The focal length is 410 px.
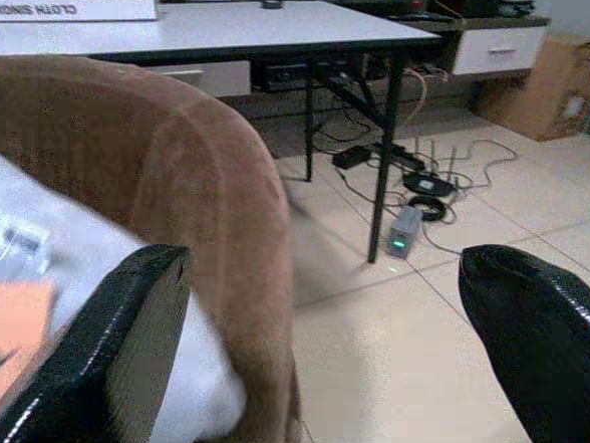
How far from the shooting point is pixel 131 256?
0.088 metres

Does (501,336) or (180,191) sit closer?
(501,336)

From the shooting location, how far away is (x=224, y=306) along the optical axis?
0.397 metres

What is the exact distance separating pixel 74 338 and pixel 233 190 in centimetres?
40.8

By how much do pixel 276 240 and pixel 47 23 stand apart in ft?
3.112

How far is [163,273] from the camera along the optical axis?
0.080 m

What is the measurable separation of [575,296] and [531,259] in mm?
15

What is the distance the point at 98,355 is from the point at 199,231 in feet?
1.239

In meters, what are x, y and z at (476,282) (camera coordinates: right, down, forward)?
(0.042, 0.014, 0.095)

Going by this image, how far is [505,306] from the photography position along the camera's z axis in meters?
0.083

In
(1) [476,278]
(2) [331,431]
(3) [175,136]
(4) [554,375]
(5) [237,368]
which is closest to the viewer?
(4) [554,375]

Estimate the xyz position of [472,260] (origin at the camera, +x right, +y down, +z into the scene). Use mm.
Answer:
(42, 9, 97)

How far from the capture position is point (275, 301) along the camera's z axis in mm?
412

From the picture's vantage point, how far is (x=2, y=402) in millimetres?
57

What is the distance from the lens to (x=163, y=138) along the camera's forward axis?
534 millimetres

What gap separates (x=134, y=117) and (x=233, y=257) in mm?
280

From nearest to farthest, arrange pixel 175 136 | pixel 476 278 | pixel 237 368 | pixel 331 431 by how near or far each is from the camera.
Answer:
pixel 476 278
pixel 237 368
pixel 175 136
pixel 331 431

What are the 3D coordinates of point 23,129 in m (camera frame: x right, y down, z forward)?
(-0.396, -0.135, 0.598)

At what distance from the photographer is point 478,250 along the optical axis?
0.317 ft

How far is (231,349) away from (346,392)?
59.7 centimetres

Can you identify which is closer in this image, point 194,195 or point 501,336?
point 501,336

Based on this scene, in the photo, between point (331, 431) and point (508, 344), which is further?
point (331, 431)

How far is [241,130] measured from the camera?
0.544 meters
